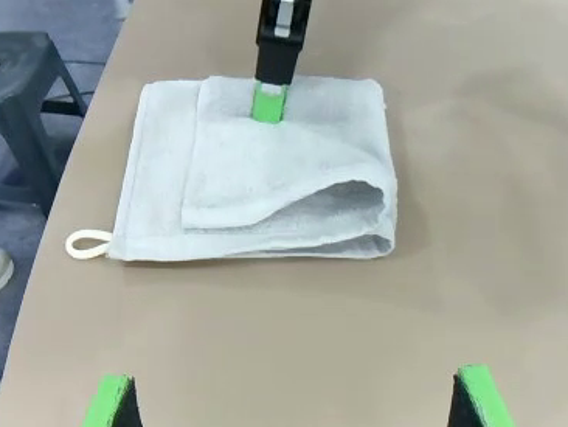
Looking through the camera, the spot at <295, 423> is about 31.7 cm away.
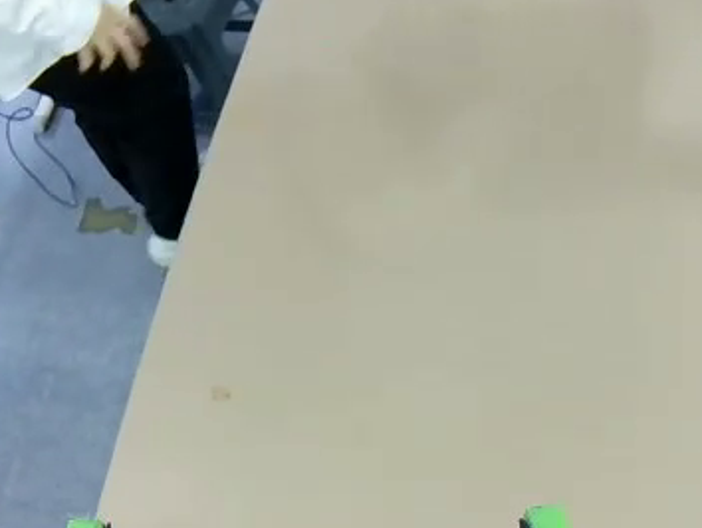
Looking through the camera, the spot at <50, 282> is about 192.7 cm away.
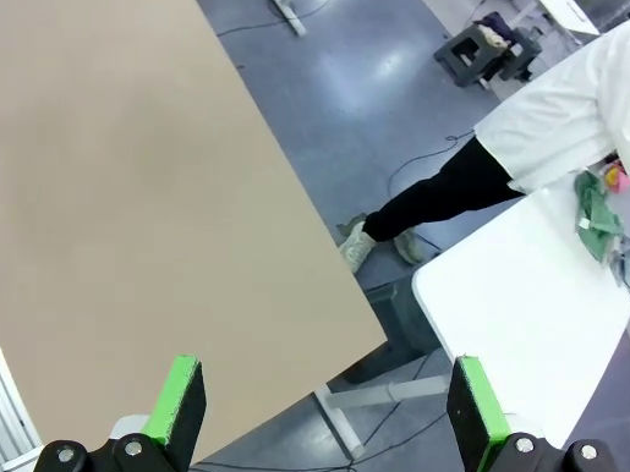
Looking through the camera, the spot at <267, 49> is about 225.8 cm away.
